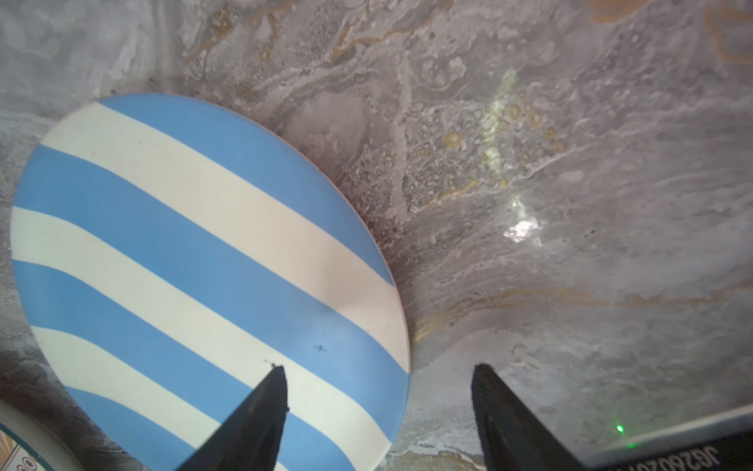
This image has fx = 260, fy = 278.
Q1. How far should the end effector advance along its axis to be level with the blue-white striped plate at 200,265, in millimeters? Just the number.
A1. 40

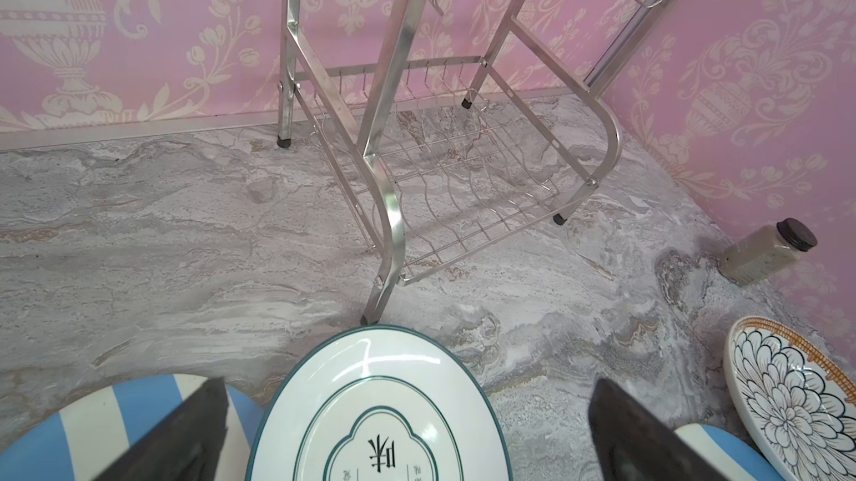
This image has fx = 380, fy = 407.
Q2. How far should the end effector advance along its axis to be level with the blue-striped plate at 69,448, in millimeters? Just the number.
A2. 87

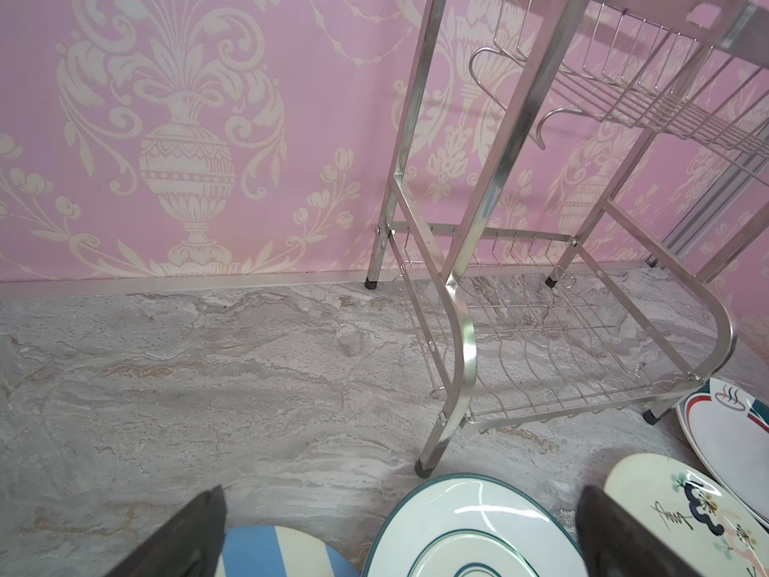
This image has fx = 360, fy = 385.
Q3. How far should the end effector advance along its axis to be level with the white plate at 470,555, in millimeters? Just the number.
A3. 108

